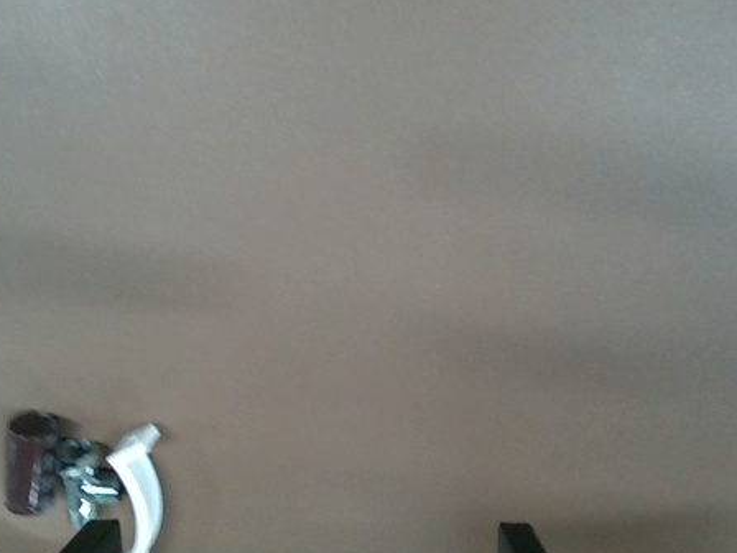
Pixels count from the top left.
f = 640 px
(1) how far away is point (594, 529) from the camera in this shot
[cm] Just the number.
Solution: 41.6
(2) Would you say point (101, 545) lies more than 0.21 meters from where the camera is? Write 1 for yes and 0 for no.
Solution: 0
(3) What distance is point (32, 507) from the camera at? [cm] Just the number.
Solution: 38.2
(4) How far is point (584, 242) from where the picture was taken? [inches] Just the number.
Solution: 14.1
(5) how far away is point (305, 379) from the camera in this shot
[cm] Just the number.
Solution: 38.4
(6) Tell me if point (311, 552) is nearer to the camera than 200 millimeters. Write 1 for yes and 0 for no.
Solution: 0
